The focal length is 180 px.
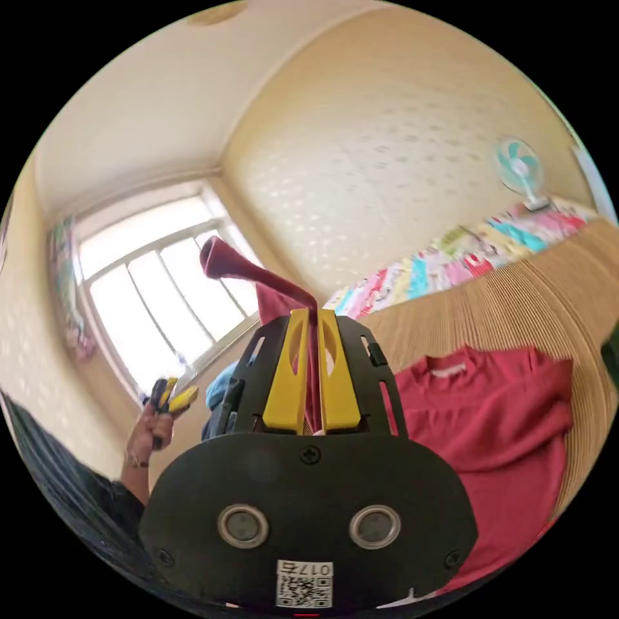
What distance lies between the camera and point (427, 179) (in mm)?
1149

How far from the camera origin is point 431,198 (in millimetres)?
1233

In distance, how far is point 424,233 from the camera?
4.785 ft

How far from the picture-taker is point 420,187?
122.8 cm

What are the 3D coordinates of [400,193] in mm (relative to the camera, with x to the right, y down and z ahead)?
(894, -1175, 1371)

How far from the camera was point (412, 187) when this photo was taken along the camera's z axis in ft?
4.176

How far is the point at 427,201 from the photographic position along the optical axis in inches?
49.95

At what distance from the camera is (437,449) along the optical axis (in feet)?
0.848

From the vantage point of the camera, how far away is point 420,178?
117.6cm

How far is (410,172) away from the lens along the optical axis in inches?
47.05

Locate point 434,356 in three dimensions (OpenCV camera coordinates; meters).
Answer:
(0.447, 0.149, 0.538)
